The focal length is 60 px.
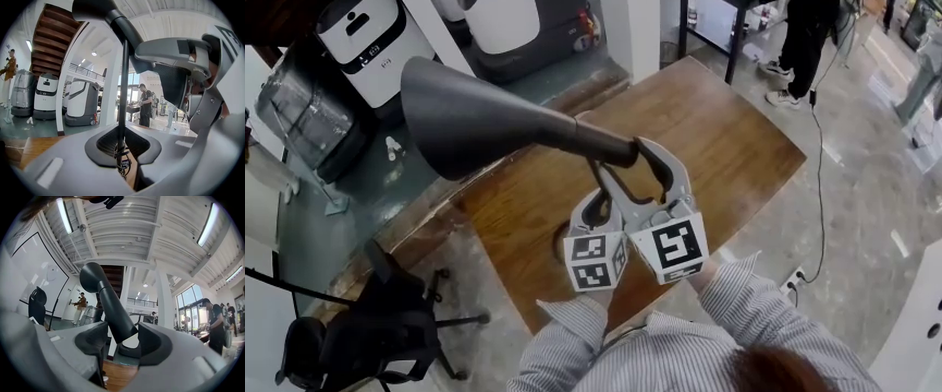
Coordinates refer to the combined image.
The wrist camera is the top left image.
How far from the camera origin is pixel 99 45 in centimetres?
393.5

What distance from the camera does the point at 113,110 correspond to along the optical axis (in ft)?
4.040

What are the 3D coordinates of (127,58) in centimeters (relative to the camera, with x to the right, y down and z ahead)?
(0.9, -7.2, 9.7)

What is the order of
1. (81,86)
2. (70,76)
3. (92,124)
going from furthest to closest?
(70,76) > (92,124) > (81,86)

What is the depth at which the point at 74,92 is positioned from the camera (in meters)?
1.001

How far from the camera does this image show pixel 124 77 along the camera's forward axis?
9.7cm

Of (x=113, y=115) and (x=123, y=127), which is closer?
(x=123, y=127)

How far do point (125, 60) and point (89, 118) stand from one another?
149.3 cm

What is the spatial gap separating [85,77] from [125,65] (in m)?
6.913

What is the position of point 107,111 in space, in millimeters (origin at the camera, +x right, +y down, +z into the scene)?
(-305, 284, 1113)

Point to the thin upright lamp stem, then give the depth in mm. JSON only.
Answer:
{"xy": [123, 95], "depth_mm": 97}

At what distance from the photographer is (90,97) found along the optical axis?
1.233 meters

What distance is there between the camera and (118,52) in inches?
46.62

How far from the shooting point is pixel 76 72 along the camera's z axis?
4.572m

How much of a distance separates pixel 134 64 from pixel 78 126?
5.156 feet

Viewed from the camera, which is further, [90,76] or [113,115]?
[90,76]

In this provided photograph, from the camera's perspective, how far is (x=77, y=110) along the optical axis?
3.323 ft

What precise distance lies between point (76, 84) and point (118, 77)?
930 mm
